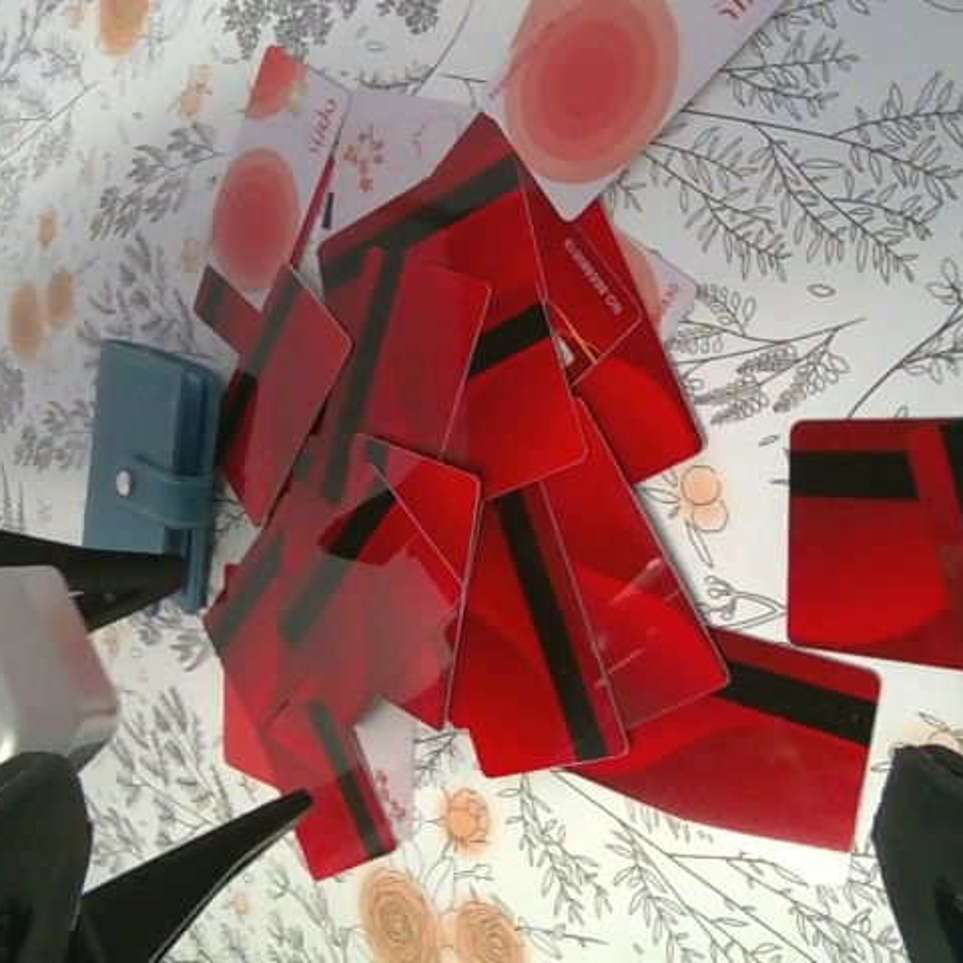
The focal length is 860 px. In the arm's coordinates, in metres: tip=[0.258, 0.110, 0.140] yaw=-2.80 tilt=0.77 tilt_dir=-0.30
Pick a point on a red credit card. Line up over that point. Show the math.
Red credit card: pixel (661, 657)
Going straight down, the gripper lands at: (854, 626)
Error right in the image ~ -0.048 m
Error up in the image ~ -0.013 m
Image right, in the arm's axes = (cos(yaw), sin(yaw)) = (cos(-2.80), sin(-2.80)) = (-0.942, -0.335)
Image up, in the arm's axes = (-sin(yaw), cos(yaw)) = (0.335, -0.942)
Move = error right * image right + error up * image up = -0.048 * (-0.942, -0.335) + (-0.013) * (0.335, -0.942) = (0.041, 0.028) m
Target = tip + move = (0.258, 0.110) + (0.041, 0.028) = (0.299, 0.138) m
Distance to move = sqrt(0.041**2 + 0.028**2) = 0.050 m
Already lined up (within 0.02 m)? 0.050 >= 0.02, so no
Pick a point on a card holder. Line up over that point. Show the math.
Card holder: pixel (159, 392)
Going straight down, the gripper lands at: (854, 626)
Error right in the image ~ -0.255 m
Error up in the image ~ 0.071 m
Image right, in the arm's axes = (cos(yaw), sin(yaw)) = (cos(-2.80), sin(-2.80)) = (-0.942, -0.335)
Image up, in the arm's axes = (-sin(yaw), cos(yaw)) = (0.335, -0.942)
Move = error right * image right + error up * image up = -0.255 * (-0.942, -0.335) + 0.071 * (0.335, -0.942) = (0.264, 0.019) m
Target = tip + move = (0.258, 0.110) + (0.264, 0.019) = (0.522, 0.129) m
Distance to move = sqrt(0.264**2 + 0.019**2) = 0.265 m
Already lined up (within 0.02 m)? 0.265 >= 0.02, so no
